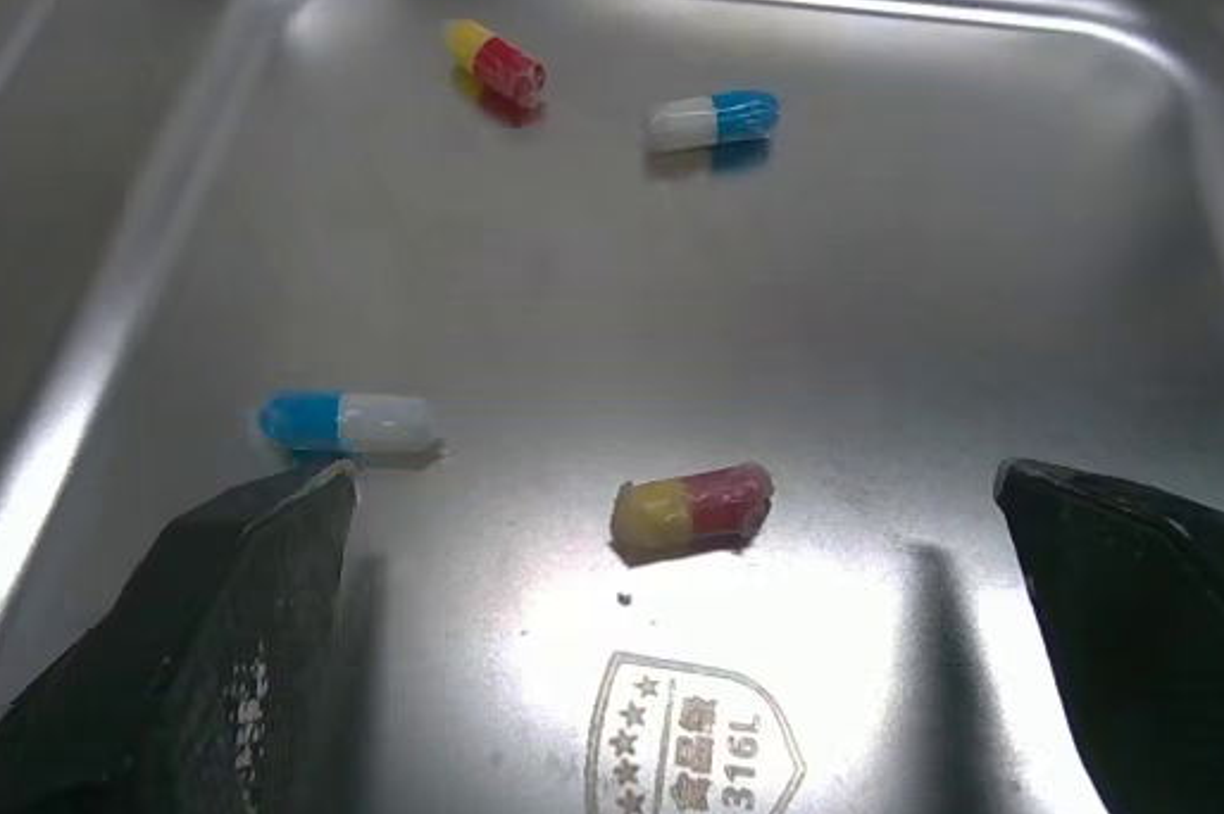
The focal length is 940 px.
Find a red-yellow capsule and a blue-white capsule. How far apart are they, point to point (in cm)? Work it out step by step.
Red-yellow capsule: pixel (689, 510), depth ≈ 11.5 cm
Blue-white capsule: pixel (348, 422), depth ≈ 12.0 cm
Gap across the image ≈ 4.4 cm
Depth gap = 12.0 - 11.5 = 0.5 cm
Distance = √(gap across the image² + depth gap²) = √(4.4² + 0.5²) = 4.4 cm
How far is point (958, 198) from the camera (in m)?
0.147
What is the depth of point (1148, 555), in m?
0.076
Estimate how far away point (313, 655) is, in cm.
8.7
